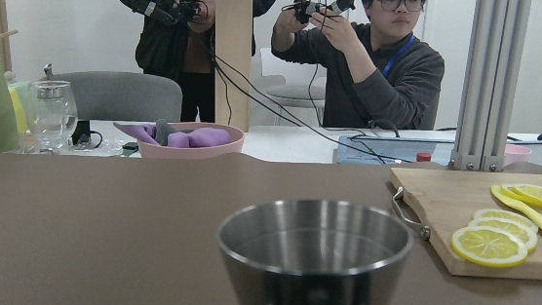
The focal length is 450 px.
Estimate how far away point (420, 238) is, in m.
0.445
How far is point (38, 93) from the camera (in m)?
0.715
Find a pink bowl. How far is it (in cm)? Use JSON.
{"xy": [236, 144], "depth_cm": 79.7}
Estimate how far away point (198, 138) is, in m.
0.789
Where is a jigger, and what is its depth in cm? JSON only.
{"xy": [325, 295], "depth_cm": 9.9}
